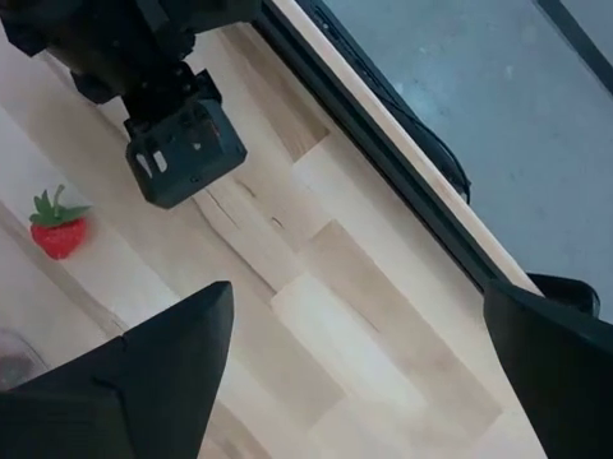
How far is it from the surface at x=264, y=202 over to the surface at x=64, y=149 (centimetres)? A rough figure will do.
Approximately 15 cm.
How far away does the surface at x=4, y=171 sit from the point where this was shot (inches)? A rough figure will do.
It's 12 in away.
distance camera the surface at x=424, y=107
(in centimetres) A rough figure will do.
127 cm, roughly.
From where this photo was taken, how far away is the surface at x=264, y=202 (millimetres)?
334 mm from the camera.
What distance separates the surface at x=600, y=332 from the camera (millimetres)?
72 mm, roughly.
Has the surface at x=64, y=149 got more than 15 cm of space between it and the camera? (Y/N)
Y
